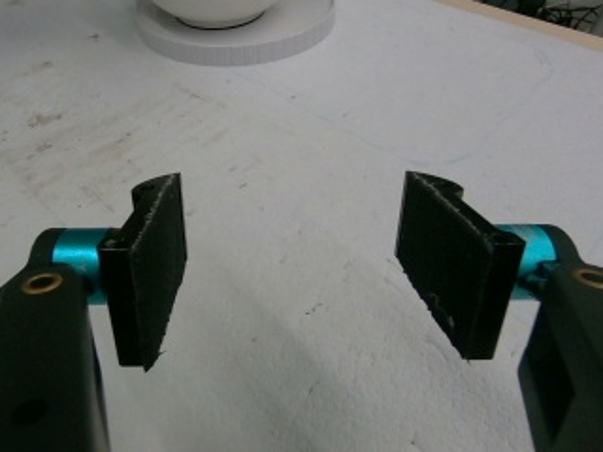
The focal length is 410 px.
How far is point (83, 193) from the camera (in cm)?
21.9
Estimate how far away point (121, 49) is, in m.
0.32
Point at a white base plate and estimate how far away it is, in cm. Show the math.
Position in the image: (294, 23)
Edges: (140, 32), (328, 32)
Apparent size = 328 - 140 = 188 px
Actual size ~ 14.8 cm
Depth = focal length * actual size / apparent size = 410 * 14.8 / 188 = 32.3 cm
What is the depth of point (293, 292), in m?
0.17
